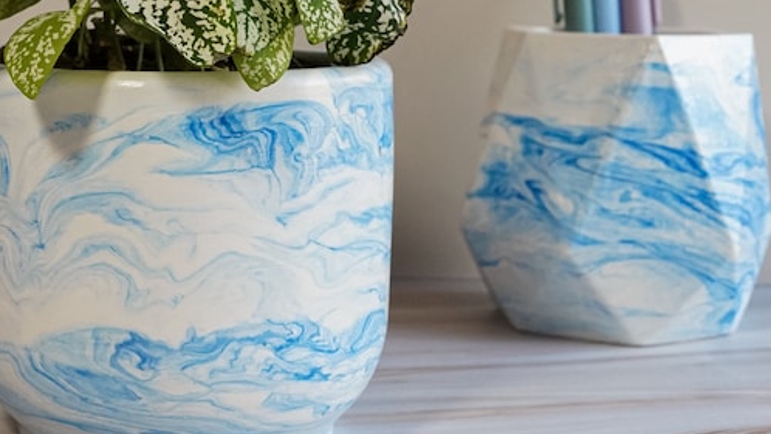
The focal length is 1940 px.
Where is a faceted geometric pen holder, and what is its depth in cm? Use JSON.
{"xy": [623, 186], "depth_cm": 67.9}
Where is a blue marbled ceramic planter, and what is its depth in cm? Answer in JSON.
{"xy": [175, 261], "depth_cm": 55.1}
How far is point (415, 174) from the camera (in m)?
0.786
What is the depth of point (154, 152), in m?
0.548
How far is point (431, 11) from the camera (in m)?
0.776
